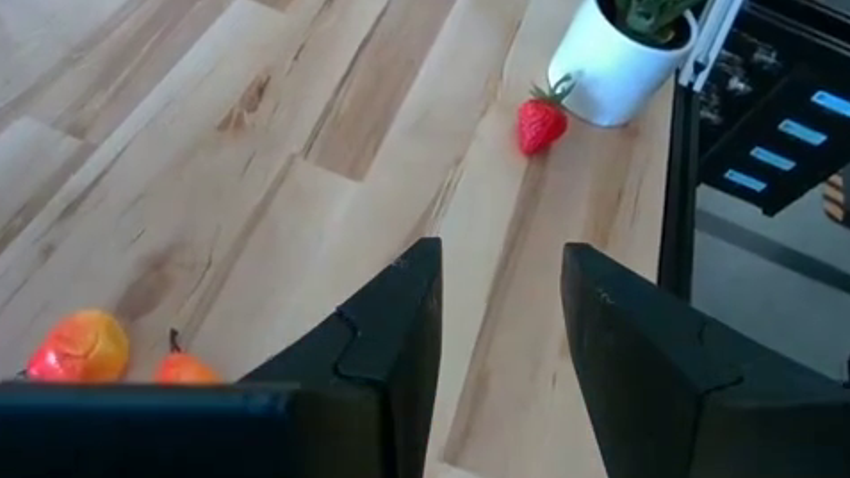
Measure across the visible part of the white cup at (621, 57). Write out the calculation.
True span ≈ 7.2 cm
Edges: (573, 19), (660, 87)
Span in the image = √((660 − 573)² + (87 − 19)²) = 110 px
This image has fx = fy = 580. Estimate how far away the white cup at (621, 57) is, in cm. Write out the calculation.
Depth = focal length × true span / span in the image = 580 × 7.2 / 110 = 38.0 cm
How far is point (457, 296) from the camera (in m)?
0.305
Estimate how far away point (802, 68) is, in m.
0.524
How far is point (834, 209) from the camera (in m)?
1.732
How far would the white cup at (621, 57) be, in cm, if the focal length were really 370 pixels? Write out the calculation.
Depth = focal length × true span / span in the image = 370 × 7.2 / 110 = 24.2 cm
